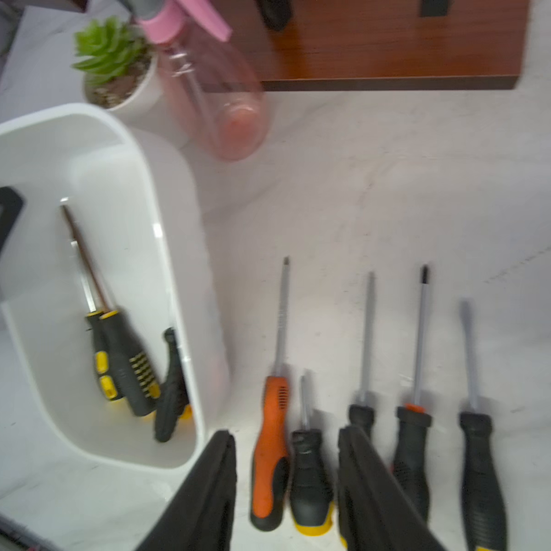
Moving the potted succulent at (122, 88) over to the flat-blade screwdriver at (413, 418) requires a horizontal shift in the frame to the right.
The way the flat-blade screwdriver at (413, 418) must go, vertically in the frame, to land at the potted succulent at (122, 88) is up.
